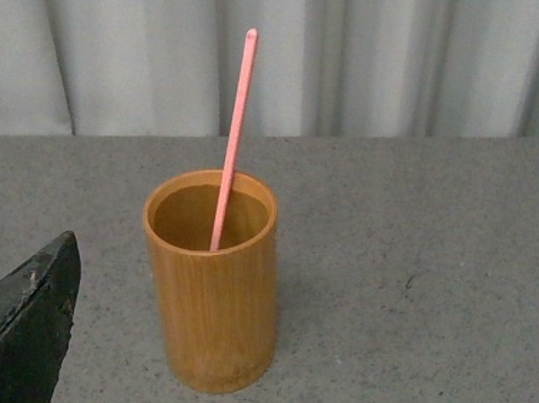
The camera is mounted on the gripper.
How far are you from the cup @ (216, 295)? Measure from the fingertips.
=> 245 millimetres, roughly.
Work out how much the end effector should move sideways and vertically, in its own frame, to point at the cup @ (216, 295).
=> The gripper should go 31 millimetres left and 184 millimetres down.
